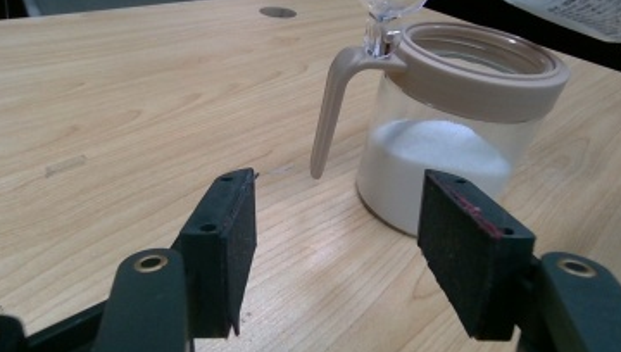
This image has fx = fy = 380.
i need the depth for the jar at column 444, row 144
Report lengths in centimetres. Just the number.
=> 17.0
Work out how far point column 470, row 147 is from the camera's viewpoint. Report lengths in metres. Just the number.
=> 0.168
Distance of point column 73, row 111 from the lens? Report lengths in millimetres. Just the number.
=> 258
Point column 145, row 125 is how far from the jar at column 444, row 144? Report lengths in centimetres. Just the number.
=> 19.5
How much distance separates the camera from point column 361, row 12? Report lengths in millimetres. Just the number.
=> 544
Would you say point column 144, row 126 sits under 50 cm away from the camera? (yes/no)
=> yes
